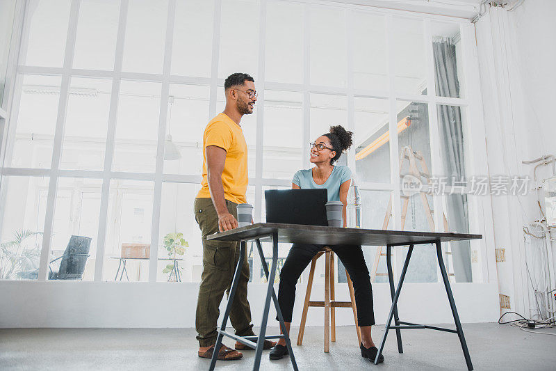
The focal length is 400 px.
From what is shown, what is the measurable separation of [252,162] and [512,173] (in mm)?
2334

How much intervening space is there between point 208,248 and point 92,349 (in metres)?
0.88

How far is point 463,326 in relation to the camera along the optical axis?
322cm

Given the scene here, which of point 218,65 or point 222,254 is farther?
point 218,65

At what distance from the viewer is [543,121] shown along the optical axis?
3578mm

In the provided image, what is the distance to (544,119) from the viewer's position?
3564 mm

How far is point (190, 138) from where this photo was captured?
333 centimetres

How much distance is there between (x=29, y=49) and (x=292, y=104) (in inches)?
87.3

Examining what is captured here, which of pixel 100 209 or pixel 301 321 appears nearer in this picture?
pixel 301 321

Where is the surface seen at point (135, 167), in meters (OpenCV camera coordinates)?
(-1.14, -0.15, 3.23)

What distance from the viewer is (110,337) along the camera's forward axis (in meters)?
2.56

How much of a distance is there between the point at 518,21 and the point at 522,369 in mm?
3347

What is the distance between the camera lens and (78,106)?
3.25m

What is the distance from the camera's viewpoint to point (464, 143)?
3.82 metres

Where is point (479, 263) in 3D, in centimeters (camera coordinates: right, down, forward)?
(180, 70, 359)

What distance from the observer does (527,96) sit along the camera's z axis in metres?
3.73

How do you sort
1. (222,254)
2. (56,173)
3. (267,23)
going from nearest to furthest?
(222,254), (56,173), (267,23)

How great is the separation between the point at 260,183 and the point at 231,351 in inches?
62.2

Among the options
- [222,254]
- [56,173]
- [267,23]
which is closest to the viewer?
[222,254]

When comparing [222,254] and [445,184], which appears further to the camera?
[445,184]

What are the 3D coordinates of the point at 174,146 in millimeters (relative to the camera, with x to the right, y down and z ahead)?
(-834, -315, 3246)

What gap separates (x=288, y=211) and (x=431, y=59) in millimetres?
2697

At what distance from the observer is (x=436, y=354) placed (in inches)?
85.9
